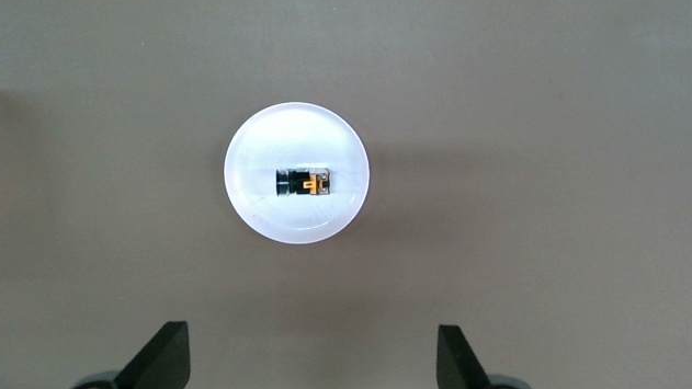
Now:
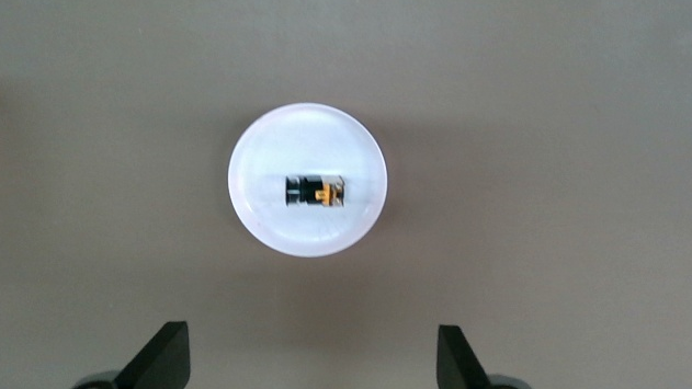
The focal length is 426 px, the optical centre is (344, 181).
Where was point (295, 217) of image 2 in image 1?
[287, 208]
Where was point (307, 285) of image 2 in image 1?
[301, 273]
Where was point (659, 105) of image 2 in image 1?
[618, 91]
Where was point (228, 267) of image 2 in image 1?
[227, 258]
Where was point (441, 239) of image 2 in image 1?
[424, 224]
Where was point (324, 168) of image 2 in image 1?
[311, 161]
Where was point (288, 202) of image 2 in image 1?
[279, 192]
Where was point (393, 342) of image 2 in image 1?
[384, 326]
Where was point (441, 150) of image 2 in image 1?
[418, 141]
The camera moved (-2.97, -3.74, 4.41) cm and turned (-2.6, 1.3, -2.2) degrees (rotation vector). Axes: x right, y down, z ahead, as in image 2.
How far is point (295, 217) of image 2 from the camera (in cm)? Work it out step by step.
Same point in image 1: (287, 208)
Lens distortion: small
Without the rotation = (287, 208) rotated by (2.6, -1.3, 2.2) degrees = (277, 186)
Shift in y = 186 - 217 = -31 px
Pixels from centre = 186 - 181 = 5 px
Depth = (focal length * move down - pixels from centre * move ahead) / shift = (426 * (-3.74) - 5 * 4.41) / (-31) = (-1593.24 - 22.05) / (-31) = -1615.29 / (-31) = 52.1 cm
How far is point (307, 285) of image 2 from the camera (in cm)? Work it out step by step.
Same point in image 1: (301, 273)
Lens distortion: small
Without the rotation = (301, 273) rotated by (2.6, -1.3, 2.2) degrees = (289, 251)
Shift in y = 251 - 285 = -34 px
Pixels from centre = 251 - 181 = 70 px
Depth = (focal length * move down - pixels from centre * move ahead) / shift = (426 * (-3.74) - 70 * 4.41) / (-34) = (-1593.24 - 308.7) / (-34) = -1901.94 / (-34) = 55.9 cm
